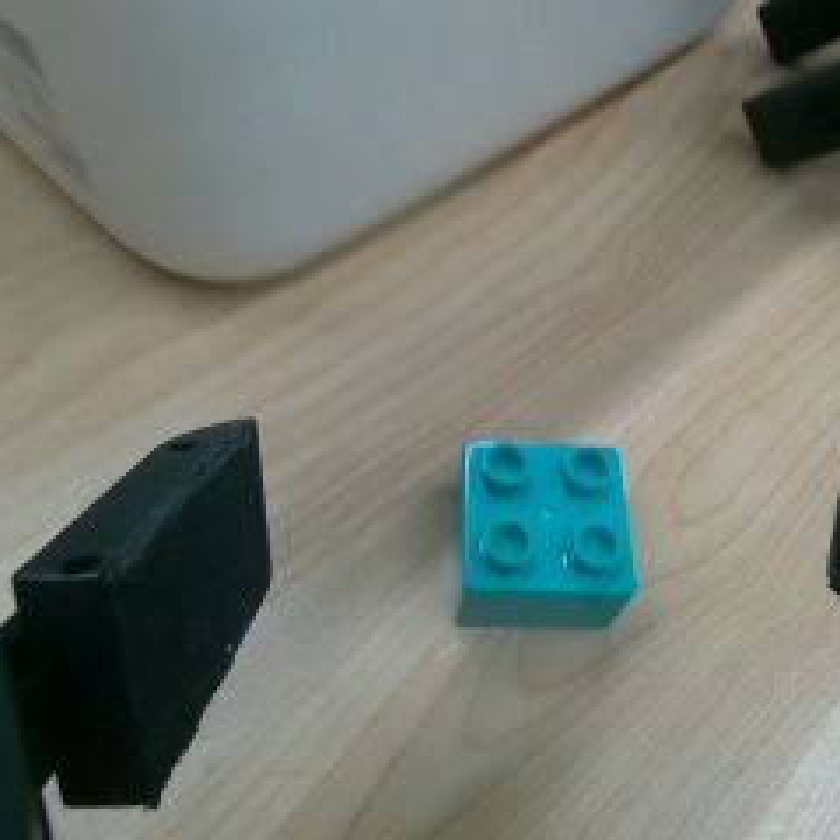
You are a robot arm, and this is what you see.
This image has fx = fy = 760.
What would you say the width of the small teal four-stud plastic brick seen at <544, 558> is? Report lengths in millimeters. 32 millimeters
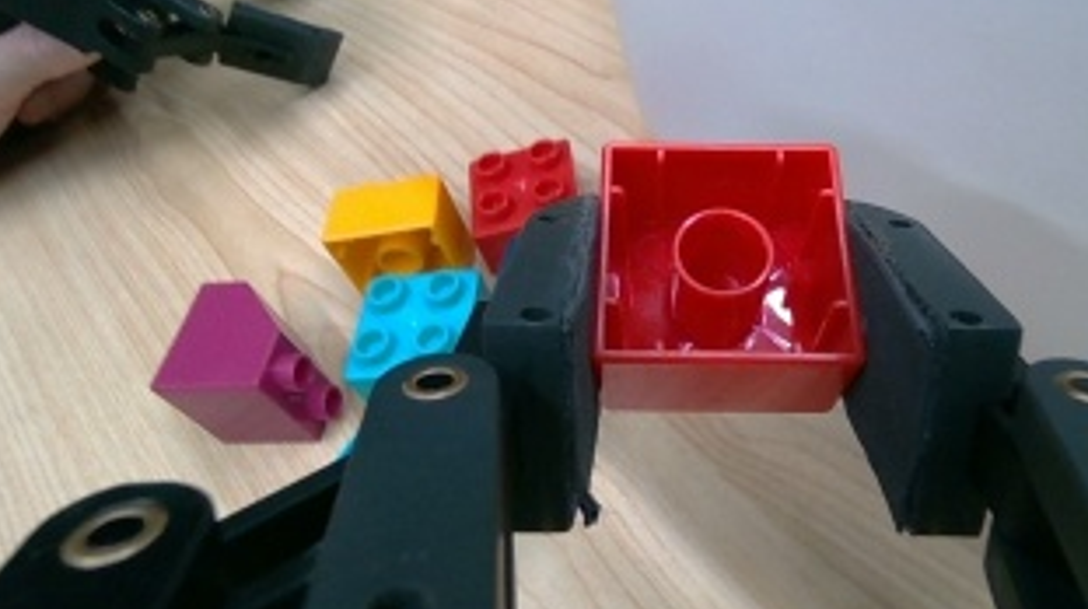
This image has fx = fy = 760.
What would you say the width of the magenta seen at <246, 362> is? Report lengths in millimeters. 43 millimeters
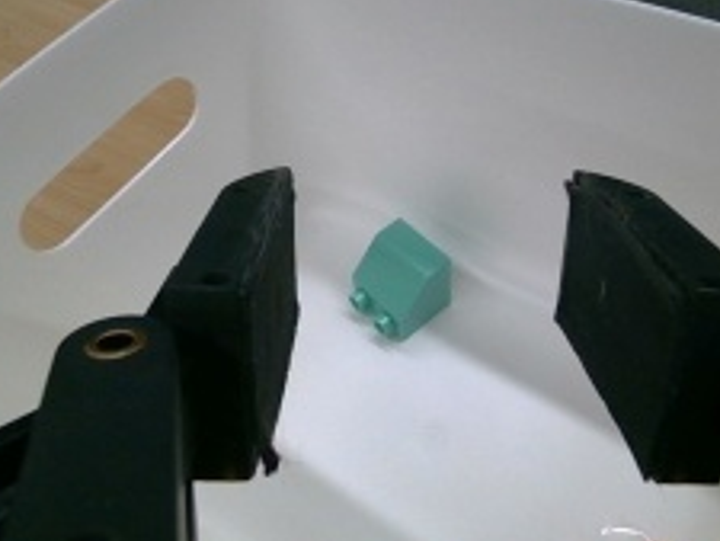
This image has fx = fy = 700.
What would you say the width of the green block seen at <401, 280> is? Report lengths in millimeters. 42 millimeters
